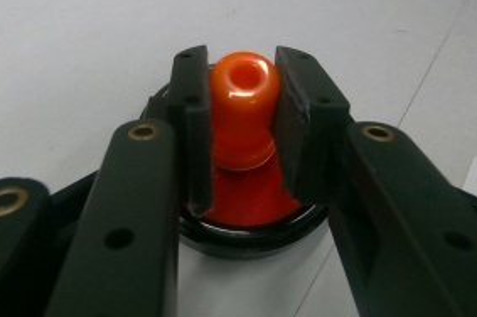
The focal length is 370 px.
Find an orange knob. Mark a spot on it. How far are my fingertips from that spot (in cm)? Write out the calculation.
Where the fingertips would meet: pixel (231, 98), depth ≈ 10.8 cm
Orange knob: pixel (243, 75), depth ≈ 9.4 cm
Forward = object depth − fingertip depth = 9.4 − 10.8 = -1.4 cm
Right of the fingertips ≈ 0.2 cm
Down from the fingertips ≈ -0.6 cm
Straight-line distance = √(forward² + right² + down²) = √((-1.4)² + 0.2² + (-0.6)²) = 1.5 cm
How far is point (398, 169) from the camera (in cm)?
6.0
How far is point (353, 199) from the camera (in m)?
0.07
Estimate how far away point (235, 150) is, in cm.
9.9
